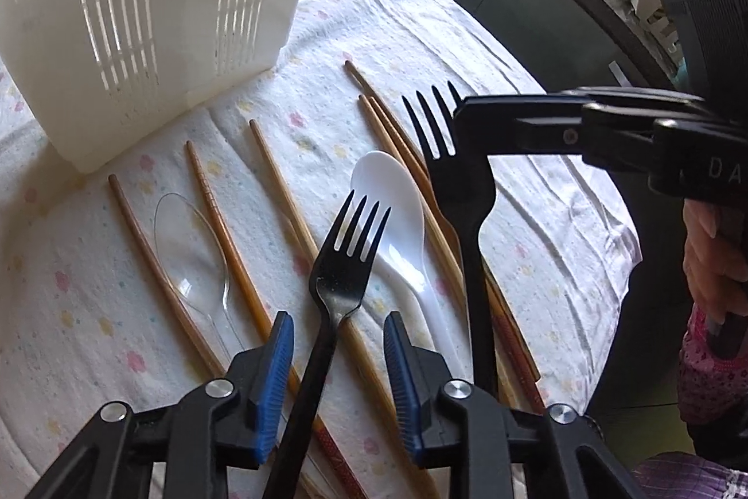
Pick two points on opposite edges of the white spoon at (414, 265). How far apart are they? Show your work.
Actual span ≈ 11.1 cm
Endpoints: (370, 151), (451, 360)
Span in pixels = √((451 - 370)² + (360 - 151)²) = 224 px
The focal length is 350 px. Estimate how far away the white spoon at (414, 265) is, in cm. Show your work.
Depth = focal length × actual span / span in pixels = 350 × 11.1 / 224 = 17.3 cm
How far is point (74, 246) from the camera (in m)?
0.13
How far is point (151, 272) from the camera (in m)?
0.14
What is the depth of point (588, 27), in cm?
39.6
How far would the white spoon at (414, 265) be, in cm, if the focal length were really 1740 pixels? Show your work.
Depth = focal length × actual span / span in pixels = 1740 × 11.1 / 224 = 86.2 cm
